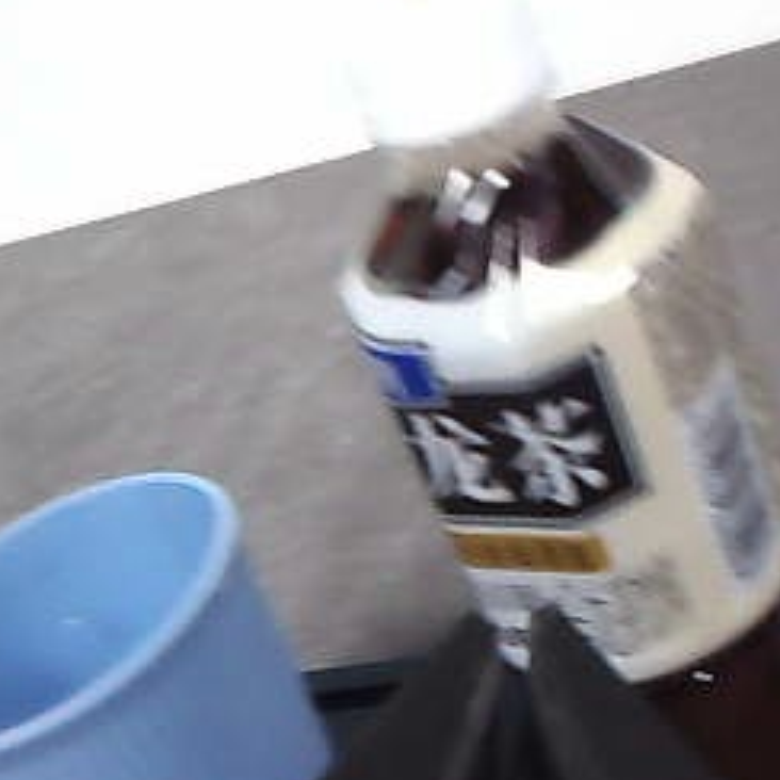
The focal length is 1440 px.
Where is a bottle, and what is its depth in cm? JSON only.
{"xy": [538, 298], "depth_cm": 20.6}
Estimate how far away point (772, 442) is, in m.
0.24
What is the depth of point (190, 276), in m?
0.72
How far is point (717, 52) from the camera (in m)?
0.73
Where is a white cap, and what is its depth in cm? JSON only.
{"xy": [449, 52], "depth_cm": 20.9}
